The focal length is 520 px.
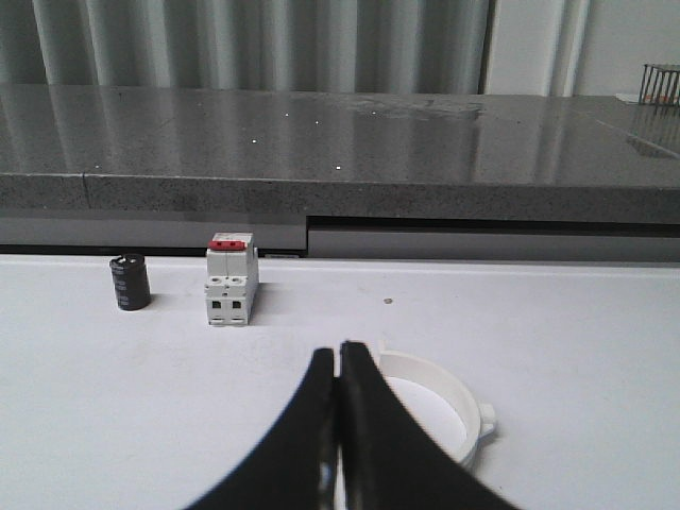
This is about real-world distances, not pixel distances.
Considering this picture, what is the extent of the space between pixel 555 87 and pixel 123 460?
1.048 m

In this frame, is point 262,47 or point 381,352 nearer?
point 381,352

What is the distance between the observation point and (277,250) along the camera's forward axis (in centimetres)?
61.1

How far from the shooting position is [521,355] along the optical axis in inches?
17.38

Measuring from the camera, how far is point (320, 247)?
60.4cm

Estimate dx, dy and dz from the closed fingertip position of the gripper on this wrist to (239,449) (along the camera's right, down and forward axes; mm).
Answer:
(-66, 103, 227)

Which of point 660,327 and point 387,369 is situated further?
point 660,327

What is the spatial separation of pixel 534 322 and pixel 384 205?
0.189 m

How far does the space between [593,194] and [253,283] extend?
0.364 meters

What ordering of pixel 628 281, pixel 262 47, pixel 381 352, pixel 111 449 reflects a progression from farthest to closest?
pixel 262 47 → pixel 628 281 → pixel 381 352 → pixel 111 449

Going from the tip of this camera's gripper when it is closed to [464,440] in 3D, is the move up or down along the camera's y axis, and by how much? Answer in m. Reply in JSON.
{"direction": "down", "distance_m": 0.101}

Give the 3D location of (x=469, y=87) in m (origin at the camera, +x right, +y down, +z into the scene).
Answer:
(0.268, -0.314, 1.064)

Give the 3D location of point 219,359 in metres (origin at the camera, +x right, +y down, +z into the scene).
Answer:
(-0.096, 0.096, 0.429)

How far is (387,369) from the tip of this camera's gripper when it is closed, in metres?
0.303

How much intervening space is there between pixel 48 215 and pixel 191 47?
0.532 meters

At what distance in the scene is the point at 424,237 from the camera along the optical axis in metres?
0.597

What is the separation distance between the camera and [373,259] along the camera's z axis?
0.600 meters

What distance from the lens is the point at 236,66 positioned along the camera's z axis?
3.291ft

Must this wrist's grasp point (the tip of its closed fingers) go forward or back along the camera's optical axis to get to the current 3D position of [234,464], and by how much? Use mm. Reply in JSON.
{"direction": "forward", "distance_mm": 217}

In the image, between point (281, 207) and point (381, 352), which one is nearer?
point (381, 352)

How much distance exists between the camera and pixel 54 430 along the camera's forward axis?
0.357 metres

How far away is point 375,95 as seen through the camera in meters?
1.036

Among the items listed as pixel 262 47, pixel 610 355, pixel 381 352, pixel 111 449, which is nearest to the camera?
pixel 111 449

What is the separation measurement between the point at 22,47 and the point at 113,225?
27.16 inches

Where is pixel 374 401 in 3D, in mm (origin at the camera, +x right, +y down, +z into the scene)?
(6, 26, 87)

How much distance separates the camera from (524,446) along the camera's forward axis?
35.1cm

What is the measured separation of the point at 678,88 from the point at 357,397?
1197 millimetres
